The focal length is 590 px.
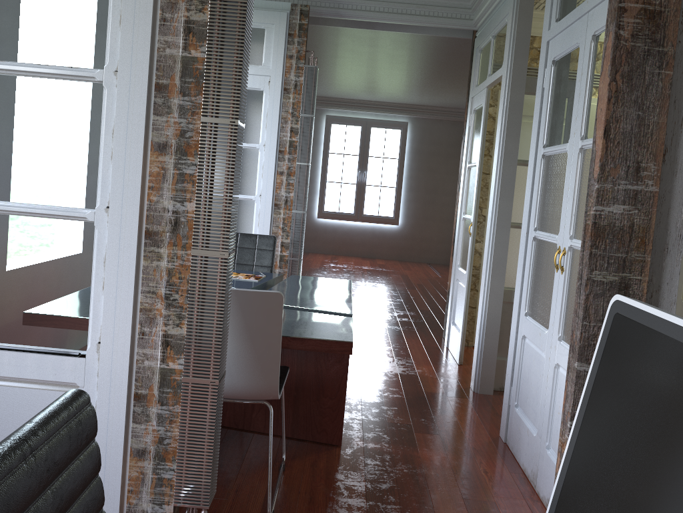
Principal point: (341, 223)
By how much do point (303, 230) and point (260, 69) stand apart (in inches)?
53.8

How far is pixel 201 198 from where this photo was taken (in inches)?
70.5

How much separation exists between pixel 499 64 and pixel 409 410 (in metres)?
2.48

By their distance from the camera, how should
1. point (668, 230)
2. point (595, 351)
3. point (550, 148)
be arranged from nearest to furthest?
1. point (595, 351)
2. point (668, 230)
3. point (550, 148)

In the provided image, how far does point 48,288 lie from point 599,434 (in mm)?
1697

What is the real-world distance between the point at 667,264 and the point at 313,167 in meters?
9.90

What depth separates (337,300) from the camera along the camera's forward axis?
3.45 meters

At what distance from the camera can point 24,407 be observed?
1883mm

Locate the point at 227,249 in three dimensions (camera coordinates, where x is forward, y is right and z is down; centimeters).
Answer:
(179, -35, 8)

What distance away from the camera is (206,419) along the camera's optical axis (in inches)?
71.7

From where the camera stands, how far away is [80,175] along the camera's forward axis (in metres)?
1.84

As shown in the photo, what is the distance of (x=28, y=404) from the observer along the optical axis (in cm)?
188

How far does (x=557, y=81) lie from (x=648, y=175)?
4.70 ft

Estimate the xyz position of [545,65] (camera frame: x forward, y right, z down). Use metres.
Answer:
(3.13, 1.08, -0.83)

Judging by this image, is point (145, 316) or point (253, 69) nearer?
point (145, 316)

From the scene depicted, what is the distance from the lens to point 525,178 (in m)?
4.06

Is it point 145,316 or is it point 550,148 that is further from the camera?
point 550,148

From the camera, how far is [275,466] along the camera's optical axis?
2.75 m

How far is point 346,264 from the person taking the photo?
10280 millimetres

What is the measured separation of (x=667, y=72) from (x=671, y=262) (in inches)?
21.5

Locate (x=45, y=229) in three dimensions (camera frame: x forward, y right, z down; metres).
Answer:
(1.85, -0.93, 0.02)

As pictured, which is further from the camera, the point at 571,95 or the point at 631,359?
the point at 571,95

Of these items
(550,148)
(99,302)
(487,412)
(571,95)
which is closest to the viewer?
(99,302)
